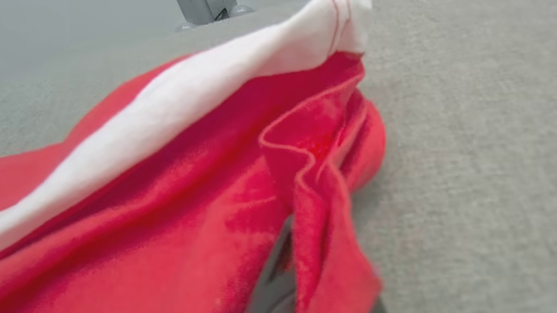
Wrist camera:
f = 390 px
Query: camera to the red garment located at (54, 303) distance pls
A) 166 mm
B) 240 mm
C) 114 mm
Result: C
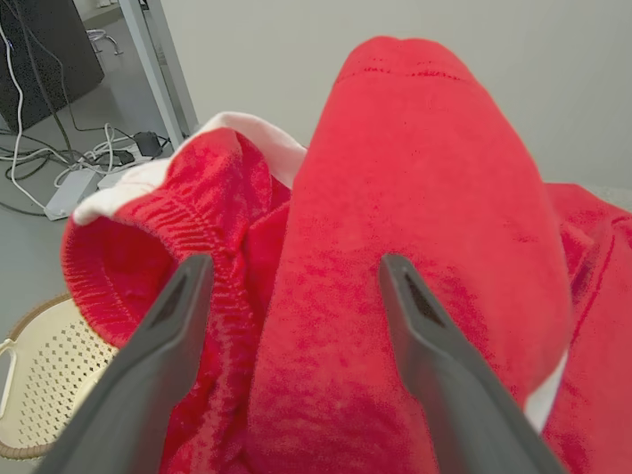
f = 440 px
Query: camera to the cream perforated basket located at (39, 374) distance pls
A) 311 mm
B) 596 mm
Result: B
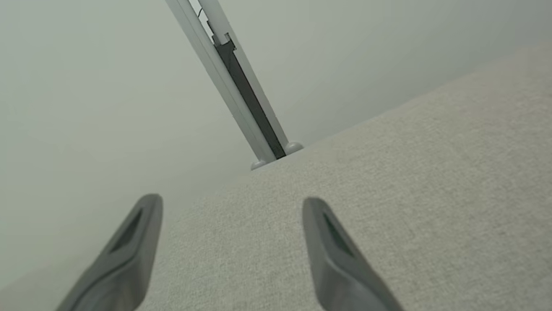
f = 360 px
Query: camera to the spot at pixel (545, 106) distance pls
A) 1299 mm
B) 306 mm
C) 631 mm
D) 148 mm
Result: B
